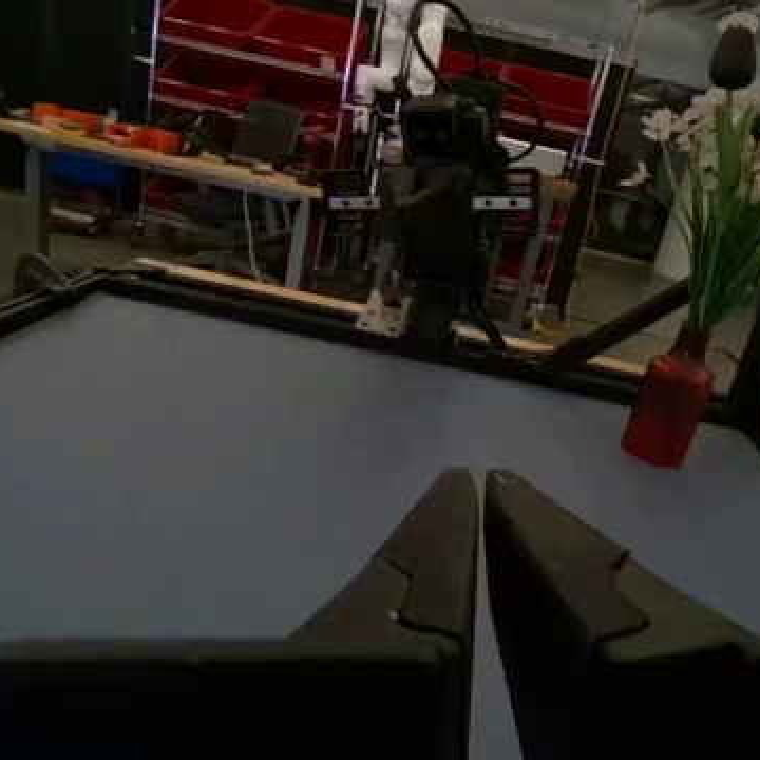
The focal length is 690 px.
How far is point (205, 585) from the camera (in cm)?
35.1
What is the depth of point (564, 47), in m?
4.26
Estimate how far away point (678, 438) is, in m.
0.61
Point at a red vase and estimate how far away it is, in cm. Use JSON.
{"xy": [668, 406], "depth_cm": 60.6}
